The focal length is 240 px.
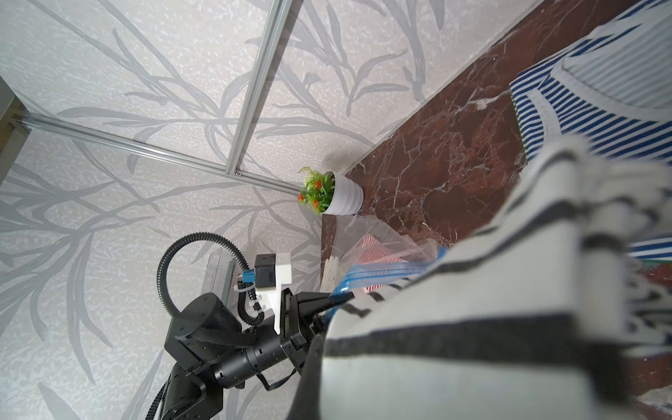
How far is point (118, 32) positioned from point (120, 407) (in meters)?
0.841

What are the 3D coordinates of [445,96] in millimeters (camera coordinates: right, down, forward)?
(264, -242, 533)

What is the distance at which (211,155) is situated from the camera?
0.851m

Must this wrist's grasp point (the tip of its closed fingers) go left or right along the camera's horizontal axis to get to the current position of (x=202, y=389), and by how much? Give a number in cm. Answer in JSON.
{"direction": "left", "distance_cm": 15.6}

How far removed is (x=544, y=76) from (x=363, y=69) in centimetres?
33.5

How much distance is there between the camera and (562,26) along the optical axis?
1.189ft

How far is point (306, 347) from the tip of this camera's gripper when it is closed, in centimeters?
22.5

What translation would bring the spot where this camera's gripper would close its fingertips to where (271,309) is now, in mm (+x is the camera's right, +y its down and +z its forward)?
(-83, 82, 244)

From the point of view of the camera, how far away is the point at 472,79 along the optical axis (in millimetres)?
479

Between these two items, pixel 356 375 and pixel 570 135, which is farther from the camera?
pixel 570 135

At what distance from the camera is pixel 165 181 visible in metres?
0.820

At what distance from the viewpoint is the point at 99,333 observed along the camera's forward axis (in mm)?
638

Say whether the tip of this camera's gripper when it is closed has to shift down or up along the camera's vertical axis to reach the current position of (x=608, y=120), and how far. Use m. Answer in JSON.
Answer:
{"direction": "up", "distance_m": 0.154}

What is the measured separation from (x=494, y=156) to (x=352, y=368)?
469 mm

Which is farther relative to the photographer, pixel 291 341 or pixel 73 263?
pixel 73 263

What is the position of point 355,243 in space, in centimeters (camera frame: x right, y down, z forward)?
(8.3, 9.3, 73.5)

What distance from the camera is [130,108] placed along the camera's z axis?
66.2 cm

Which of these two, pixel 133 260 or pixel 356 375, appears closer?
pixel 356 375

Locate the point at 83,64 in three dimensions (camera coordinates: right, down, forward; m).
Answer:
(-0.569, -0.317, 0.547)

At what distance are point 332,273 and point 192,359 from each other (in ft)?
1.857

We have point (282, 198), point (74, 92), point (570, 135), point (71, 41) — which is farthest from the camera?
point (282, 198)

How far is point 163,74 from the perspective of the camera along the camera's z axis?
56.8 centimetres

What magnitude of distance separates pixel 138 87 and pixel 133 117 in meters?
0.131

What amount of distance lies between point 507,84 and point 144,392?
1088 mm

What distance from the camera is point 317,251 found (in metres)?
1.023

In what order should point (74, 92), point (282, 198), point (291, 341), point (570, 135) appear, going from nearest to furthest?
point (291, 341), point (570, 135), point (74, 92), point (282, 198)

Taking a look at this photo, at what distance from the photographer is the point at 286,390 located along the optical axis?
31.85 inches
